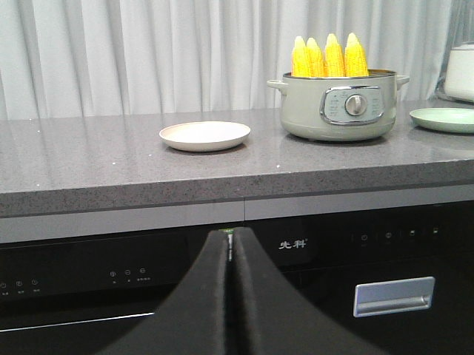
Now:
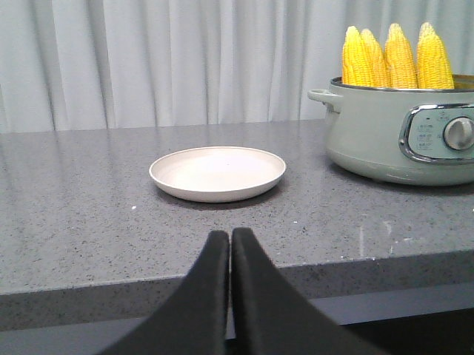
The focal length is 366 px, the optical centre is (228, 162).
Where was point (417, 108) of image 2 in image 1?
[329, 89]
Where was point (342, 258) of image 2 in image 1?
[272, 172]
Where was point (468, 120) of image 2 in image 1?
[359, 96]
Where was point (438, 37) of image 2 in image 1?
[358, 43]
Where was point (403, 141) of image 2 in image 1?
[321, 112]
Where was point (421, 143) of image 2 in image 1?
[332, 112]
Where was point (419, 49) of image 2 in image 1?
[346, 51]
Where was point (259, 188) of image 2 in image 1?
[230, 141]
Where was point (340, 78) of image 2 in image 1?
[290, 72]
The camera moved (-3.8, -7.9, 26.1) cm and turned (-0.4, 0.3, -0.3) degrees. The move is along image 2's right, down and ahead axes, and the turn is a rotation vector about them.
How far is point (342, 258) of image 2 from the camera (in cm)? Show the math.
Match in image 1: (272, 172)
Lens distortion: small
Corrected for the turn = (272, 172) rotated by (0.4, -0.3, 0.3) degrees = (270, 170)
Parallax in y = 170 - 258 = -88 px
Pixels from centre = 170 - 162 = 8 px
Depth = (focal length * move down - pixels from centre * move ahead) / parallax = (366 * (-7.9) - 8 * 26.1) / (-88) = (-2891.4 - 208.8) / (-88) = -3100.2 / (-88) = 35.2 cm
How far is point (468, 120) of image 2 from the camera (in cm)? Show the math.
Match in image 1: (359, 96)
Lens distortion: small
Corrected for the turn = (359, 96) rotated by (0.4, -0.3, 0.3) degrees = (357, 94)
Parallax in x = 357 - 468 = -111 px
Pixels from centre = 357 - 228 = 129 px
Depth = (focal length * move right - pixels from centre * move ahead) / parallax = (366 * (-3.8) - 129 * 26.1) / (-111) = (-1390.8 - 3366.9) / (-111) = -4757.7 / (-111) = 42.9 cm
